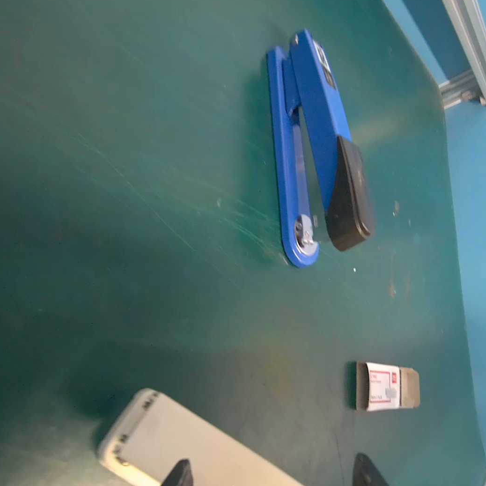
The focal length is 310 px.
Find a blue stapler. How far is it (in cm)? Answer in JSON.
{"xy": [300, 75], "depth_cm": 22.1}
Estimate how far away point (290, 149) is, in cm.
22.5
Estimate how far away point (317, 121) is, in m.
0.213
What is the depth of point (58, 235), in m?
0.127
